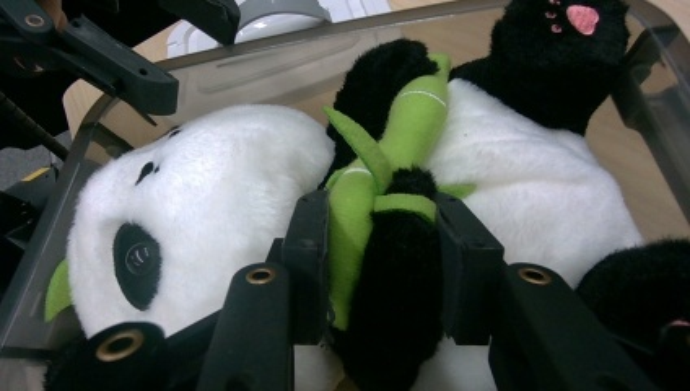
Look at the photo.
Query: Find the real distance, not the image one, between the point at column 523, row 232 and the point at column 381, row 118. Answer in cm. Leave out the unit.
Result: 6.3
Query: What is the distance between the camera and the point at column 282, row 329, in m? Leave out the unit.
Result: 0.054
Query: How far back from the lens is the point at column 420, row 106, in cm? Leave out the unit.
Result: 10.0
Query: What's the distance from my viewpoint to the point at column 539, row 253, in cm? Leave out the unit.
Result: 8.6
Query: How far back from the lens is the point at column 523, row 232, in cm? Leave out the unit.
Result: 8.7
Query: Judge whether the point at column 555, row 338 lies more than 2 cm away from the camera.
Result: Yes
